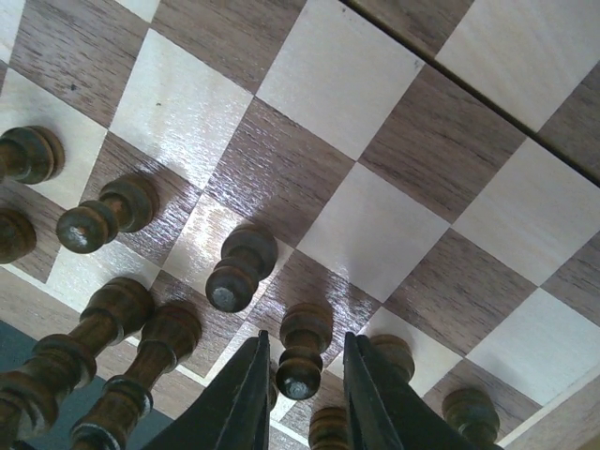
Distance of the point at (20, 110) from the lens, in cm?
That's 10.1 cm.
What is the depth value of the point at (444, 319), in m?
0.106 m from the camera.
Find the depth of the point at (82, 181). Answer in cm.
Looks like 10.6 cm.
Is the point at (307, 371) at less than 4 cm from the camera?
No
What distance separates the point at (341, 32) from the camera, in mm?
That's 85 mm.
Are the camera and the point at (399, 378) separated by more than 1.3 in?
Yes
